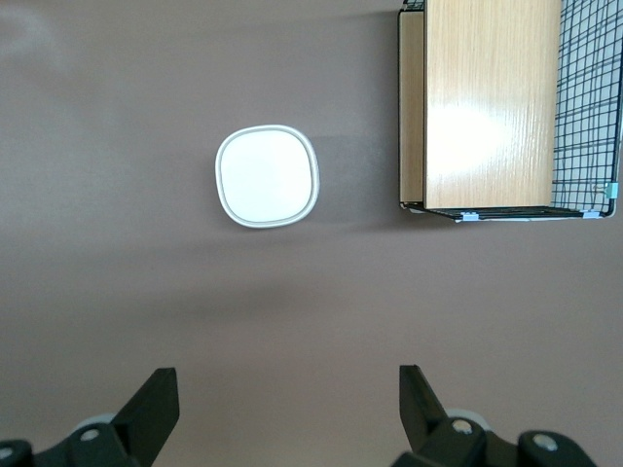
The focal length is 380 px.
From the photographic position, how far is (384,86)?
1.966 ft

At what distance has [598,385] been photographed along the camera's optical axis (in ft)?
2.152

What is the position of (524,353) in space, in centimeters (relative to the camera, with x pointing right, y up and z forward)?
(36.4, -20.9, 65.0)

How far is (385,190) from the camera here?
2.032ft

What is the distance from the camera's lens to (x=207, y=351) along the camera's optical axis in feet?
2.146

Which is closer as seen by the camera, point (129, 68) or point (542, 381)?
point (129, 68)

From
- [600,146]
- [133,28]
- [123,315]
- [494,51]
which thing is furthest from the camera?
[123,315]

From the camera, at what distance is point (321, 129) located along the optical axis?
1.997 ft

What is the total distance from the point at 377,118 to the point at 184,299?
444mm

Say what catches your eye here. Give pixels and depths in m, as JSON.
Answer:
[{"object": "trash can", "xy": [268, 177], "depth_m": 0.483}]

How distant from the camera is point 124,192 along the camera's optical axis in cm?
62.3

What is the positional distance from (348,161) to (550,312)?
434 millimetres

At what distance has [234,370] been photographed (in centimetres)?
65.8

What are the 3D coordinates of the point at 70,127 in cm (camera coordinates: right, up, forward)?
(-40.4, 17.5, 61.1)

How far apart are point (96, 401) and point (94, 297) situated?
19.3 cm

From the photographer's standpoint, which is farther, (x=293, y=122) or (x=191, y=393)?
(x=191, y=393)

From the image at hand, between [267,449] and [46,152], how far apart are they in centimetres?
64.1

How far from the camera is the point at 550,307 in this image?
640mm
